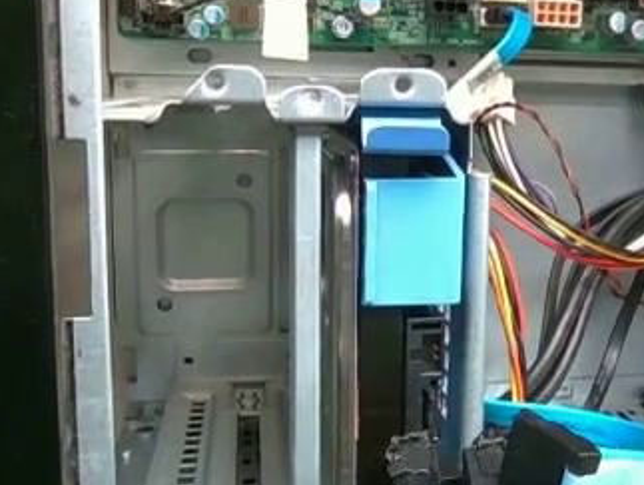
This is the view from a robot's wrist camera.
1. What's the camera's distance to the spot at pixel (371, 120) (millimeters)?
Its depth is about 154 mm.
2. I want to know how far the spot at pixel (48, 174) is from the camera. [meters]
It's 0.137 m away.
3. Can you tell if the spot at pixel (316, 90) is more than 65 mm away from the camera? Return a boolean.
true
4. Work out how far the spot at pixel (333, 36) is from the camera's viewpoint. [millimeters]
I'd say 287 mm.
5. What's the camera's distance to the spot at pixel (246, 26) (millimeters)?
281 mm or so.
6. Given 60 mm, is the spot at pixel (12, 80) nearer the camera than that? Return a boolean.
false
